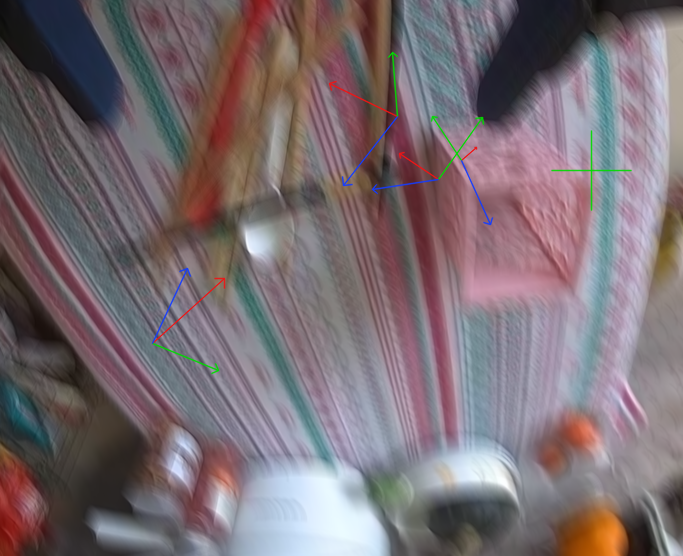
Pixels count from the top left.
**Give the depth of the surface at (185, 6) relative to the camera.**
approximately 22.0 cm

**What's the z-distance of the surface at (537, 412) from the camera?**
approximately 45.6 cm

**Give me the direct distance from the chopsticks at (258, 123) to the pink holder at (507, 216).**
approximately 18.5 cm

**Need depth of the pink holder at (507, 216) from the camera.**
approximately 29.9 cm

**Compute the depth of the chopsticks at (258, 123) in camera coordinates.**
approximately 26.3 cm

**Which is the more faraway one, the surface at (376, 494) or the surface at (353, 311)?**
the surface at (376, 494)

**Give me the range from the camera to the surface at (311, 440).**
approximately 48.6 cm

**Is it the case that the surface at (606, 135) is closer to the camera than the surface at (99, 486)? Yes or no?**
yes

